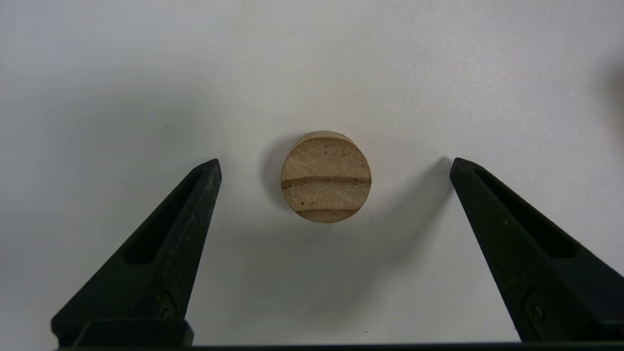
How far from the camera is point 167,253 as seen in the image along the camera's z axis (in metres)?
0.076

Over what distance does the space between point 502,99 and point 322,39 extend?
7.5 centimetres

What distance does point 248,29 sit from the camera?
121mm

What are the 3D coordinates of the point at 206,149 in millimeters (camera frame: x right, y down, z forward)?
(-44, -12, 132)

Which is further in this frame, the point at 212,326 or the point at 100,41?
the point at 212,326

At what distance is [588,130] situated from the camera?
0.126 metres

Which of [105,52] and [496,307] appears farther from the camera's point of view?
[496,307]

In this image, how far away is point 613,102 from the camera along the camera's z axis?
0.405 ft

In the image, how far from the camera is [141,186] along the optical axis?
136 mm

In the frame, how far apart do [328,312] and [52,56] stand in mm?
160

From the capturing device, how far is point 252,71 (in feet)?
0.408

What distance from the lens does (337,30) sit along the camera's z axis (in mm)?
120

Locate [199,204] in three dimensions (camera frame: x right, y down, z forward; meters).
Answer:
(-0.035, 0.008, 0.097)

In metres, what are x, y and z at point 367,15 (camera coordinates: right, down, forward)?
(0.021, -0.062, 0.119)

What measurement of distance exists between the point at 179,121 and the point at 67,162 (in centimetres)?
5.4

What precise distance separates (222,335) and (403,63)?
14.8cm

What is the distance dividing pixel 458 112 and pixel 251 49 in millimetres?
86

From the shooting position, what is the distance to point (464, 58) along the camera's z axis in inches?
4.77

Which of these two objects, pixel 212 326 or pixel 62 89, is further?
pixel 212 326

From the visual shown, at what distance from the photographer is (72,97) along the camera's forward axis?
0.128 metres

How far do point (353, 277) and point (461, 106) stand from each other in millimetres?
87
